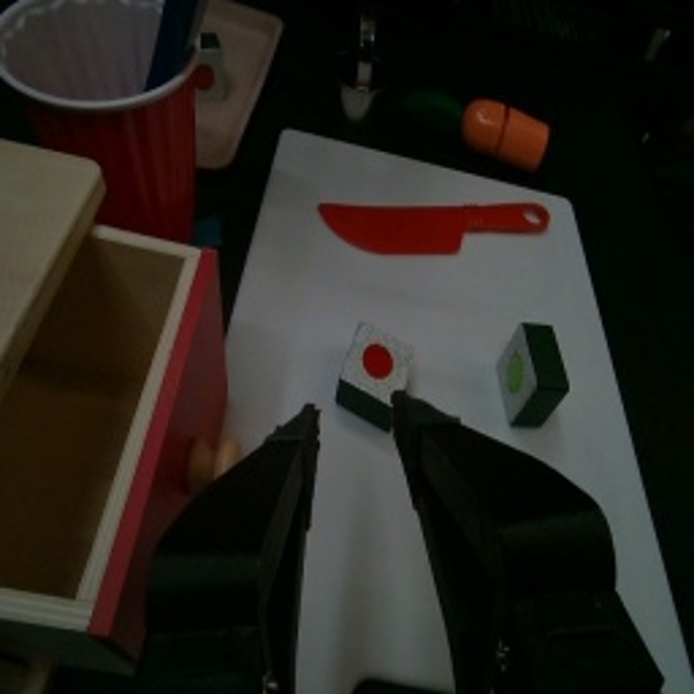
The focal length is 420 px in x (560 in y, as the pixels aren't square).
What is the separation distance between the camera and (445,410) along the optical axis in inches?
10.52

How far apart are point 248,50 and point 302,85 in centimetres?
6.7

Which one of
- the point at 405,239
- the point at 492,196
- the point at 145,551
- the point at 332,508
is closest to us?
the point at 145,551

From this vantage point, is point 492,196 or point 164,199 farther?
point 492,196

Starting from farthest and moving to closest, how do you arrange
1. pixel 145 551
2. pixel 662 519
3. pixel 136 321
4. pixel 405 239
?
pixel 405 239 > pixel 662 519 > pixel 136 321 > pixel 145 551

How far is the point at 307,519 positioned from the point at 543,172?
0.387 metres

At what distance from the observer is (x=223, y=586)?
6.9cm

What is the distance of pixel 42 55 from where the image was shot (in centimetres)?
22.7

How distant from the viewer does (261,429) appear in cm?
24.4

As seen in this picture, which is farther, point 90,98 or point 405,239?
point 405,239

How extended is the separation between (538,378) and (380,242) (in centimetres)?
14.1

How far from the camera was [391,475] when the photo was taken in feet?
0.797

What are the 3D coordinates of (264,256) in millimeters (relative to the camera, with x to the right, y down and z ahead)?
(-60, -54, 304)

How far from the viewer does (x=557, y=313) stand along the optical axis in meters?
0.320

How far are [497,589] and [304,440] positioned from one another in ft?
0.197

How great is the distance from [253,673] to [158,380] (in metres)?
0.100

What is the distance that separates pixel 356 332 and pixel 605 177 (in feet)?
1.068

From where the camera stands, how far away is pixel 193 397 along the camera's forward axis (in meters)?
0.168

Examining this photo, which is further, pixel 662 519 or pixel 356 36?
pixel 356 36

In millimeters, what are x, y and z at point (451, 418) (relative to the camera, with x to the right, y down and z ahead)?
(30, 14, 120)

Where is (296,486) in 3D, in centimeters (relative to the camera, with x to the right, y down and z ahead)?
(-1.3, 2.5, 10.5)

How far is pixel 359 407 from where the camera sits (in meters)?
0.252

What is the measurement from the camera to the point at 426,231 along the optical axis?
33.6cm
